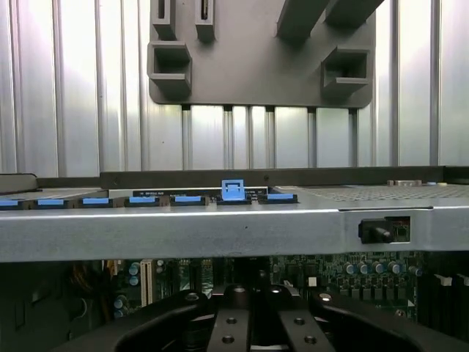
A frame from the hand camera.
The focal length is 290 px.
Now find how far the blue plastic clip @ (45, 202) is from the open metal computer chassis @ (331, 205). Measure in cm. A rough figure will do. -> ~12 cm
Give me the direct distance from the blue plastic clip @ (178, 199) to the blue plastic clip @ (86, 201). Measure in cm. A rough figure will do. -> ~4 cm
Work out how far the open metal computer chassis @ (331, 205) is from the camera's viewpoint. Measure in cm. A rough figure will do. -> ~12 cm
